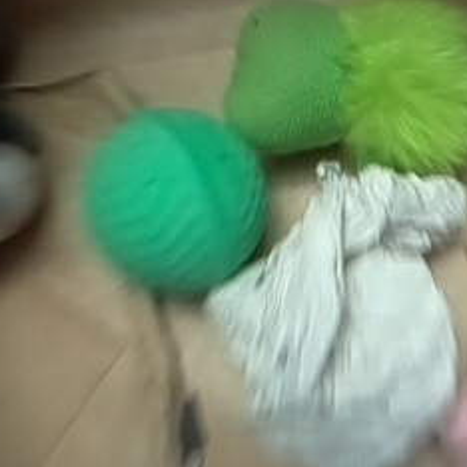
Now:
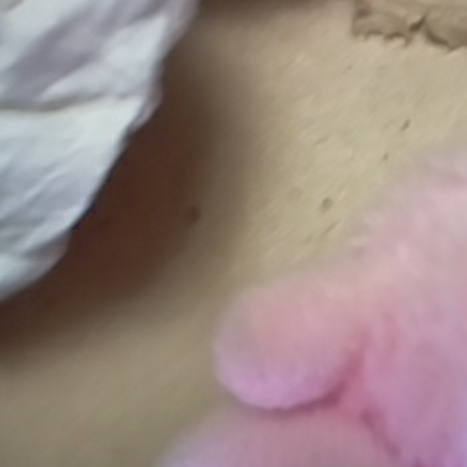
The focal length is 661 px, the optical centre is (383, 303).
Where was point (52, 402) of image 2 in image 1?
out of view
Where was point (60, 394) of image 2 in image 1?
out of view
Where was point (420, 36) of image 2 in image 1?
out of view
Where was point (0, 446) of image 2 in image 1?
out of view
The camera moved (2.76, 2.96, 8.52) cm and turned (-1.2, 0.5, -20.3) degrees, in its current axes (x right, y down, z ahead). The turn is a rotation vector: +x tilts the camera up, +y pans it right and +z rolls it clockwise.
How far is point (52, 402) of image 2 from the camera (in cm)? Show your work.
Match in image 1: out of view, so can't triangulate
Estimated depth ~ 7.9 cm
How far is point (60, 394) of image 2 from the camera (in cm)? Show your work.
Match in image 1: out of view, so can't triangulate
Estimated depth ~ 7.9 cm
